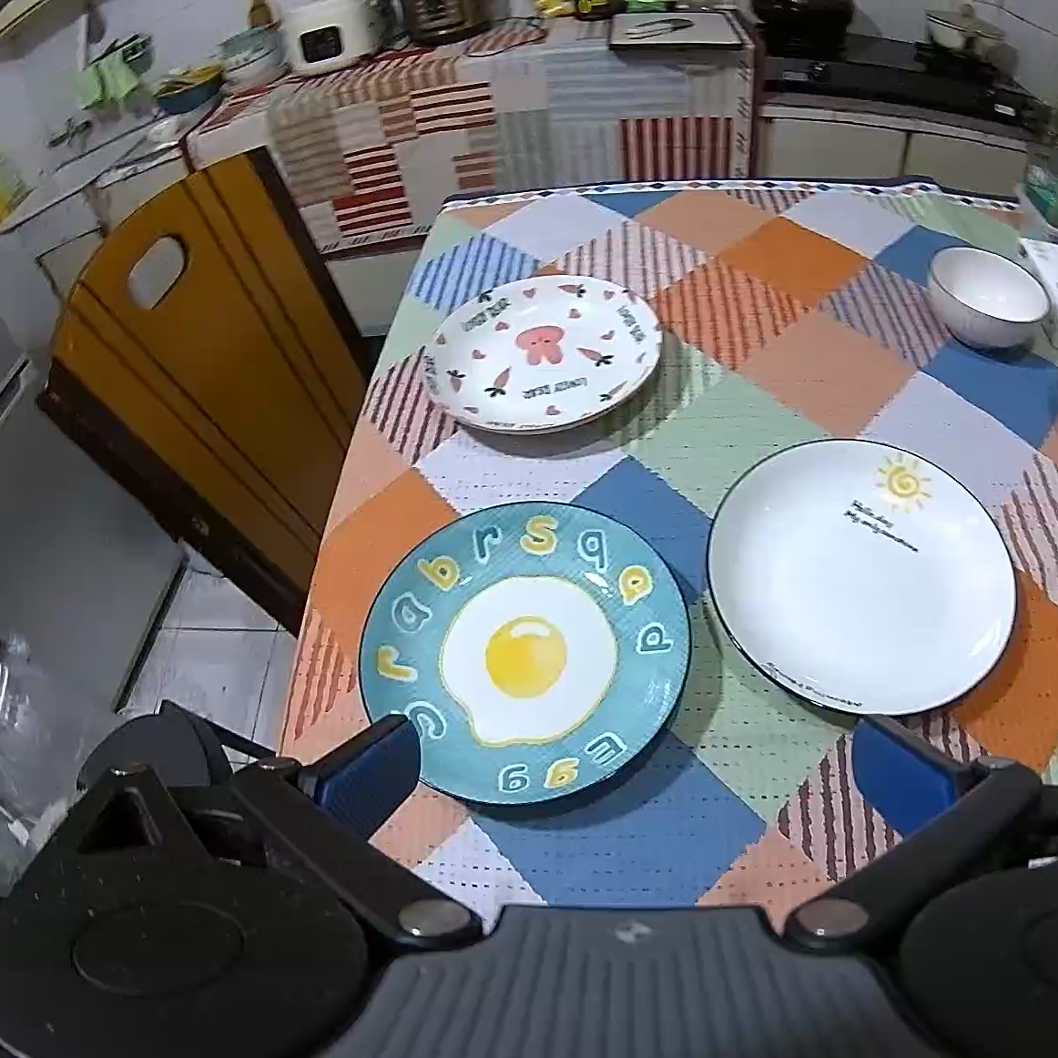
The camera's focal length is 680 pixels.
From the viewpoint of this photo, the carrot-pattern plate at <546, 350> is 563 millimetres away.
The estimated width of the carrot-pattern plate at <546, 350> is 198 millimetres.
